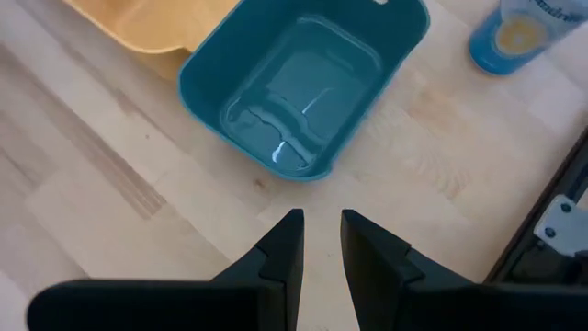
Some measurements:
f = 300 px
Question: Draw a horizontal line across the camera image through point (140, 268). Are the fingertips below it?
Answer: No.

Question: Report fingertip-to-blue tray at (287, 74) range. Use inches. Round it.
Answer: My estimate: 10 in.

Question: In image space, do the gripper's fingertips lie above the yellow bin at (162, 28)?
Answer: No.

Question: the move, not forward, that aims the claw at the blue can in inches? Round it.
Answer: 8 in right and 3 in up.

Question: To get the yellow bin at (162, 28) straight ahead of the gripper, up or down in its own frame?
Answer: The gripper should go up.

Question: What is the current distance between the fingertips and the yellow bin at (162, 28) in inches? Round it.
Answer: The fingertips are 13 in from the yellow bin.

